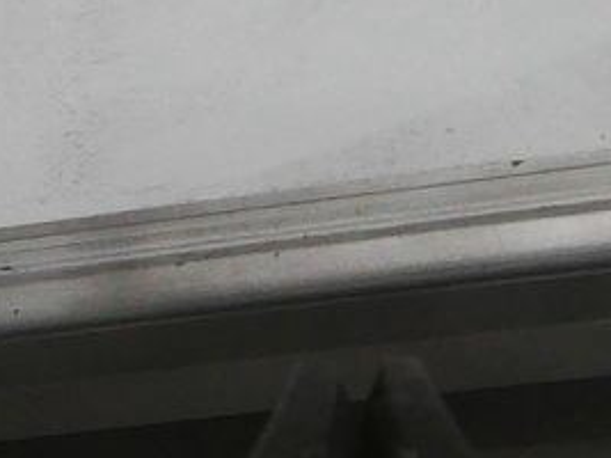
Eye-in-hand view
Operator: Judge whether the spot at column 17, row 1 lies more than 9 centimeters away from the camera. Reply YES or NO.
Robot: YES
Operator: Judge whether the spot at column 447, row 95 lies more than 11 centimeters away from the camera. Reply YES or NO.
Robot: YES
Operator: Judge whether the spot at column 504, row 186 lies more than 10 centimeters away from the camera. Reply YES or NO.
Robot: YES
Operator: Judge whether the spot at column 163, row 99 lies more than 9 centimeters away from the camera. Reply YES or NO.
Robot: YES
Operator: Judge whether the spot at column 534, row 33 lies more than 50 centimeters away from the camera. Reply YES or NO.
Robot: NO
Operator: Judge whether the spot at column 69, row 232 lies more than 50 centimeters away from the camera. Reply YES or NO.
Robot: NO
